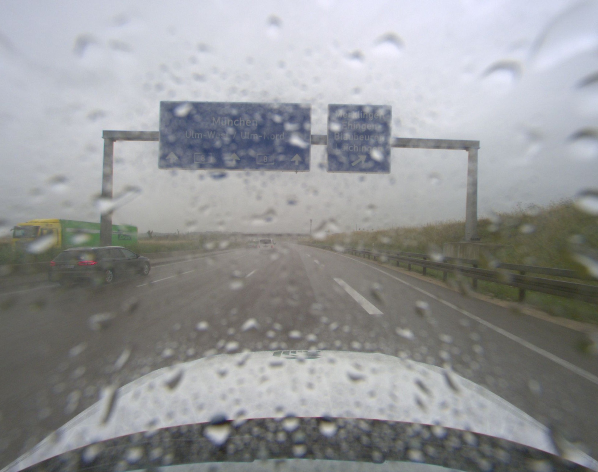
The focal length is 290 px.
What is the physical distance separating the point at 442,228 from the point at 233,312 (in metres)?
25.4

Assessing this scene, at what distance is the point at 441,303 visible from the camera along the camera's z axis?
22.4ft

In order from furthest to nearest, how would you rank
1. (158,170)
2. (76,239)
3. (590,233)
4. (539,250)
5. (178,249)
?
(76,239), (178,249), (158,170), (539,250), (590,233)

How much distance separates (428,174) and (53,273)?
17.7m

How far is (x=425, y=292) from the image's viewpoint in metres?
8.20

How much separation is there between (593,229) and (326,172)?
1199cm

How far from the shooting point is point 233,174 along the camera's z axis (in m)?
17.6

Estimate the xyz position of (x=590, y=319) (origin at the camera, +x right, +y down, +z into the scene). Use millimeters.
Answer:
(5630, 1601, 5787)

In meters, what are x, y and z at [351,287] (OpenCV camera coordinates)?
(1.68, 1.63, 9.46)

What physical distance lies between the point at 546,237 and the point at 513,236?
347 cm

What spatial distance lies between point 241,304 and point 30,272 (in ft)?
21.3

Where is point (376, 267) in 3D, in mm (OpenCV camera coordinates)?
(4201, 1716, 16114)

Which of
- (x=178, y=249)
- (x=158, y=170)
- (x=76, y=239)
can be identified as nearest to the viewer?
(x=158, y=170)

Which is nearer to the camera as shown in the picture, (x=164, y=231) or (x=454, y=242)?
(x=164, y=231)

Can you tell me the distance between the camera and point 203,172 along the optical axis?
1759cm

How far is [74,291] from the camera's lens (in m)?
9.21

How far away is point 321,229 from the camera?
713 inches

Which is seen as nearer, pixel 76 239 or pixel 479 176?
pixel 479 176

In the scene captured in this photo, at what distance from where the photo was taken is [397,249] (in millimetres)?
29837

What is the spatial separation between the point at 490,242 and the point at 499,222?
3.44m

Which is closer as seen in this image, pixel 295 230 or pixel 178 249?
pixel 295 230

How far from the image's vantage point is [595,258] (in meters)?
9.80

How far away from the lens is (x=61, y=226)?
2801 centimetres
